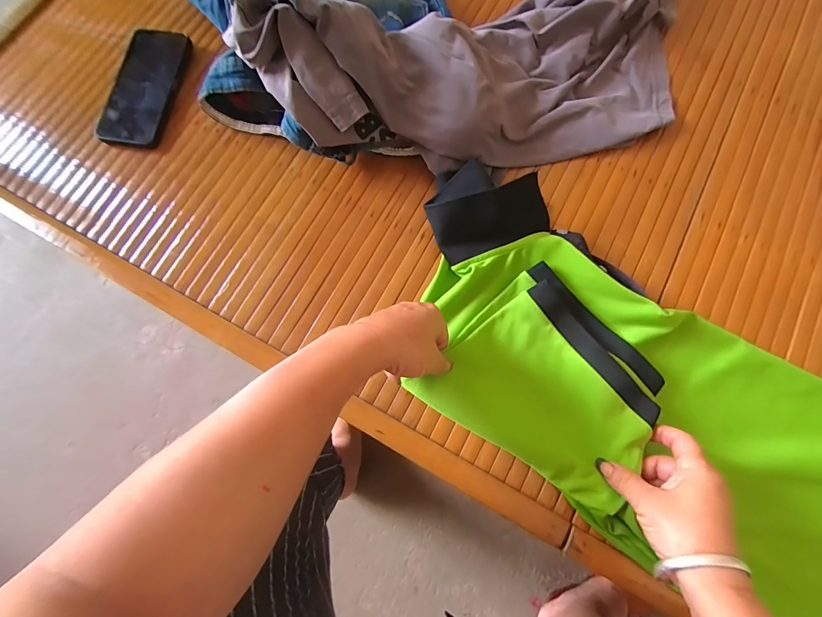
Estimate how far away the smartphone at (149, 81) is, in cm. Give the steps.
Edges: (167, 31), (123, 146)
Actual size parallel to the image plane ≈ 15.5 cm
Apparent size = √((167 − 123)² + (146 − 31)²) = 123 px
Focal length ≈ 360 px
Distance = focal length × actual size / apparent size = 360 × 15.5 / 123 = 45.4 cm
